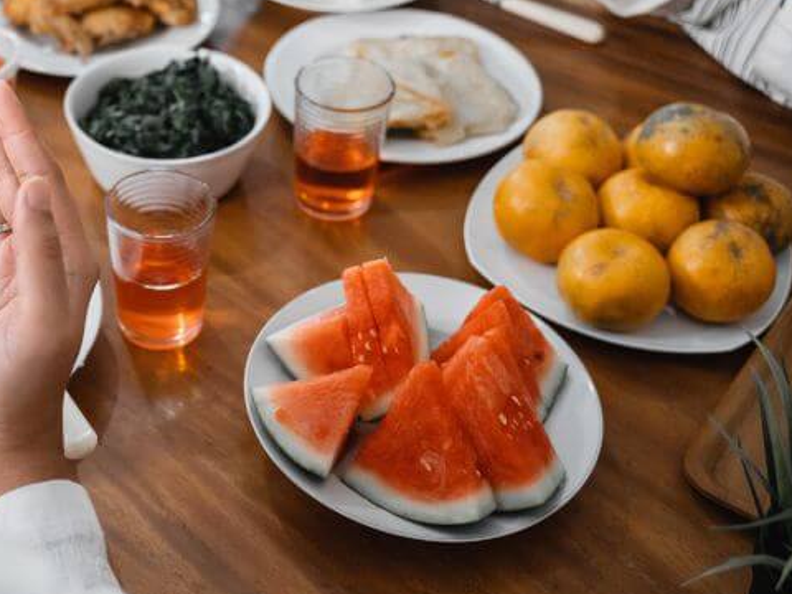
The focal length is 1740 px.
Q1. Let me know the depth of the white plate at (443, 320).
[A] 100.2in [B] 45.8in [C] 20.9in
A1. [B]

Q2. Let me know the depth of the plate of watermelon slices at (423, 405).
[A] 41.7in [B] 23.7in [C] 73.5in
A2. [A]

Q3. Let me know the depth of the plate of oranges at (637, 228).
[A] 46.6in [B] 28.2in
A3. [A]

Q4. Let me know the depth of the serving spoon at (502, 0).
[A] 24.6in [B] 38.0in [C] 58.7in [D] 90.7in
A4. [C]

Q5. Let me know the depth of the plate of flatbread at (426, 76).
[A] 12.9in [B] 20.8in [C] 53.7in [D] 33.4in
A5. [C]

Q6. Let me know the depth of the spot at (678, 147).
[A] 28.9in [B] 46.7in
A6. [B]

